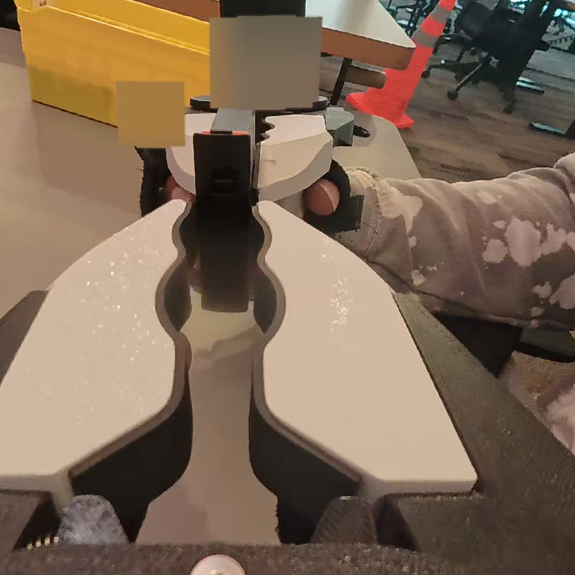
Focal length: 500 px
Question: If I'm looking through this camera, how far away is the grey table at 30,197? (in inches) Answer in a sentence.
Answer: The z-distance from the camera to the grey table at 30,197 is 14.5 inches.

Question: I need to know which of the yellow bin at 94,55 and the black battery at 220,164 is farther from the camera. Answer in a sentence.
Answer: Depth comparison of the yellow bin at 94,55 and the black battery at 220,164: the farther is the yellow bin.

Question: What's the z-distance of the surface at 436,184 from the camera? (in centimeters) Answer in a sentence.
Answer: Seen from the camera, the surface at 436,184 lies at a depth of 37.1 centimeters.

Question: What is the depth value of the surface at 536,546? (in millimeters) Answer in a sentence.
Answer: Looking through the camera, the surface at 536,546 is about 64 millimeters away.

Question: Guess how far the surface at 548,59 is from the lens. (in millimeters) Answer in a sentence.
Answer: The surface at 548,59 has a depth from the camera of 4775 millimeters.

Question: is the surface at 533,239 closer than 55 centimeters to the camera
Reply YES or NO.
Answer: YES

